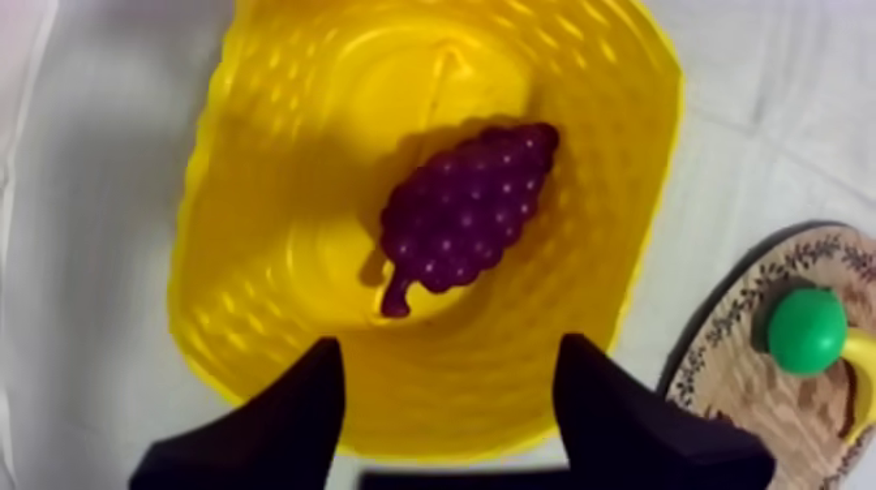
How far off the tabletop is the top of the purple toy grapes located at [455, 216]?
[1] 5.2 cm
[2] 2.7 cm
[1]
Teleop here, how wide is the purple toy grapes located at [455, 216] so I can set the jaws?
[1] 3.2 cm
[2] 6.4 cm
[2]
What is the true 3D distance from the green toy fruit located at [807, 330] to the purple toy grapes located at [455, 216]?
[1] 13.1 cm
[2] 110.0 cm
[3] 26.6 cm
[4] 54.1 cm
[3]
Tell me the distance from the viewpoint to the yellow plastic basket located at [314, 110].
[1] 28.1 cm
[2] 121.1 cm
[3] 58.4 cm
[1]
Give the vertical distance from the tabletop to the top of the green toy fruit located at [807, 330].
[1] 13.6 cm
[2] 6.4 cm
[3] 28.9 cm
[2]
